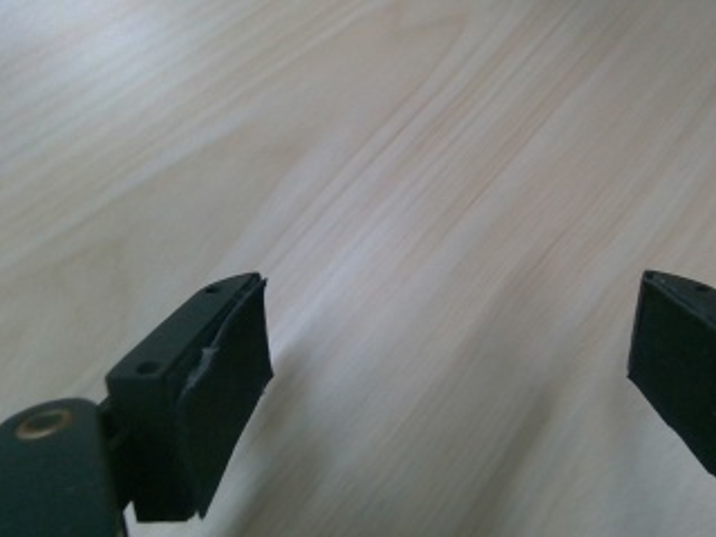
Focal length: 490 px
<question>Work out how far the point at x=437, y=500 is from the camera's viewpoint.</question>
<answer>10.8 centimeters.</answer>
<question>Depth estimate for the point at x=229, y=153, please.</question>
<answer>14.7 centimeters.</answer>
<question>Of the point at x=88, y=79 and the point at x=600, y=377, which has the smaller depth?</question>
<answer>The point at x=600, y=377.</answer>
<question>distance the point at x=437, y=500 and the point at x=479, y=269</question>
<answer>5.8 centimeters.</answer>
<question>quick q: the point at x=479, y=269 under 6 centimeters from the cam? Answer yes or no.</question>
<answer>No.</answer>
<question>From the camera, how far is the point at x=432, y=403?</question>
<answer>11.6 centimeters.</answer>
